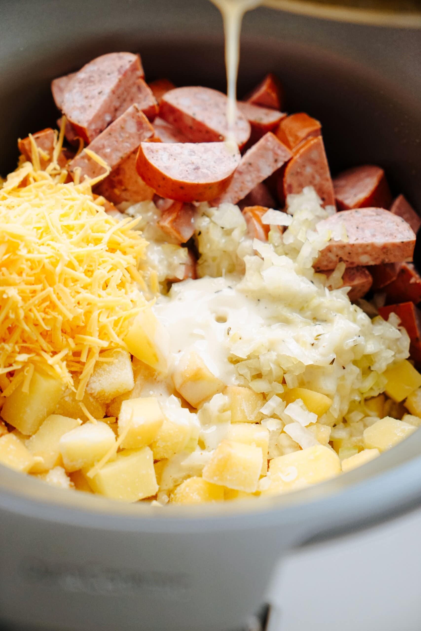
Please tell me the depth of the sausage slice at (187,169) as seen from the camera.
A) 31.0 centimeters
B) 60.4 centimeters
A)

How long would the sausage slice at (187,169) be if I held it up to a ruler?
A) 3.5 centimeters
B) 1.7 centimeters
A)

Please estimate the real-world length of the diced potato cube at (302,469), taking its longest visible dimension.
2.5 centimeters

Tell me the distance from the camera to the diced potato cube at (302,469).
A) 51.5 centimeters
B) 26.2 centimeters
B)

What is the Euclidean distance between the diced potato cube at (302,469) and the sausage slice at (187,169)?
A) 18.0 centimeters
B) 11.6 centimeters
B)

